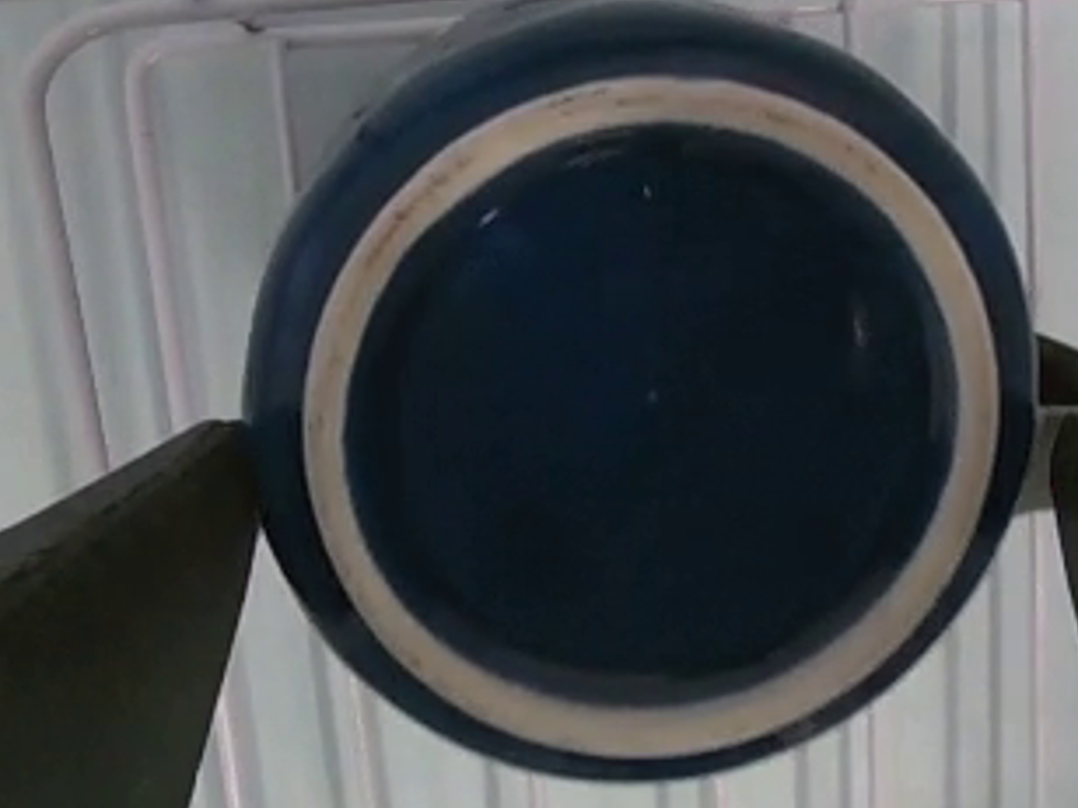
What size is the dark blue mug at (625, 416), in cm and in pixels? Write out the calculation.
Physical size ≈ 8.0 cm
Endpoints: (463, 742), (815, 39)
Size in the image = √((815 − 463)² + (742 − 39)²) = 786 px
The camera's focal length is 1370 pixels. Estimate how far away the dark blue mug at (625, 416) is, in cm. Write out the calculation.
Depth = focal length × physical size ÷ size in the image = 1370 × 8.0 ÷ 786 = 13.9 cm
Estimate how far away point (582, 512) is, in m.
0.139
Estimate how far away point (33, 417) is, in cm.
22.8
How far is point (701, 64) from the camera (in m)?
0.132
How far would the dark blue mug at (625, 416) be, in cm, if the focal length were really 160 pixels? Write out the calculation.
Depth = focal length × physical size ÷ size in the image = 160 × 8.0 ÷ 786 = 1.6 cm
